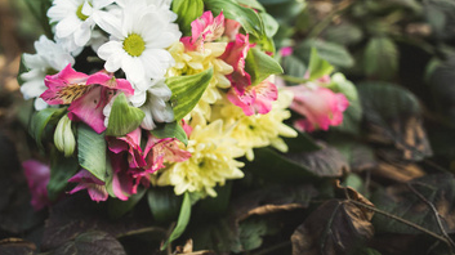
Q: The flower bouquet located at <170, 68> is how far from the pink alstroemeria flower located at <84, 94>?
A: about 6.0 centimetres
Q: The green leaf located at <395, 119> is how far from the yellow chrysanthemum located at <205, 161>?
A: about 18.8 centimetres
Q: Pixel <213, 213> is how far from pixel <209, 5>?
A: about 16.4 centimetres
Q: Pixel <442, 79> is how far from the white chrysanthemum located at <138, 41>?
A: about 28.1 centimetres
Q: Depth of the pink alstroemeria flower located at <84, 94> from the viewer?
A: about 29.9 centimetres
